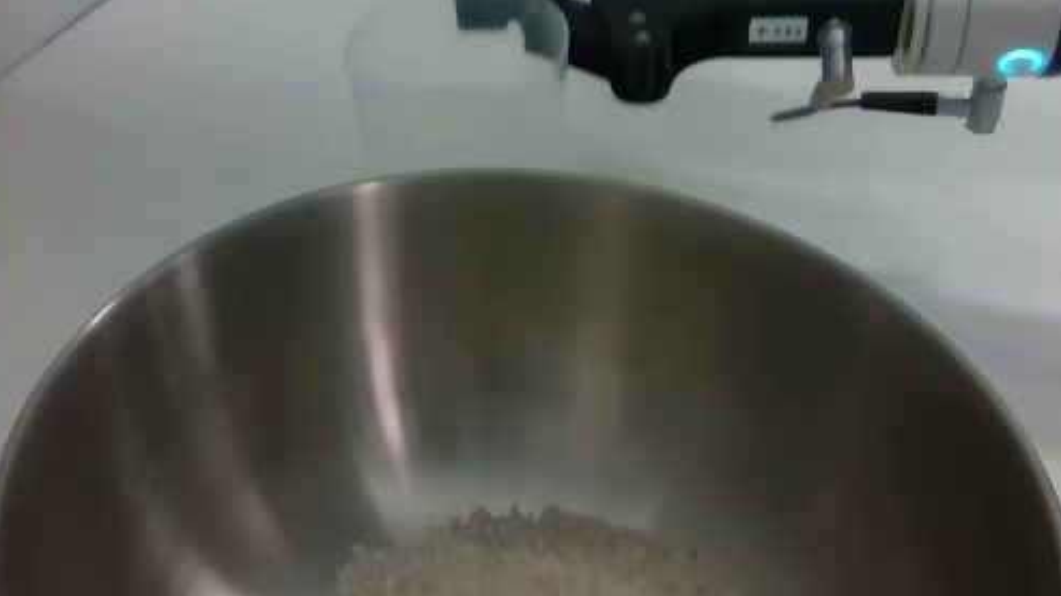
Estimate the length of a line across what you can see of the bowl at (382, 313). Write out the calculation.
Actual size ≈ 21.9 cm
Opposite edges: (11, 435), (1021, 435)
Apparent size = 1021 - 11 = 1010 px
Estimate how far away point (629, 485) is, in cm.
37.5
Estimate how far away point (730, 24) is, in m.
0.397
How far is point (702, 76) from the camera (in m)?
0.576
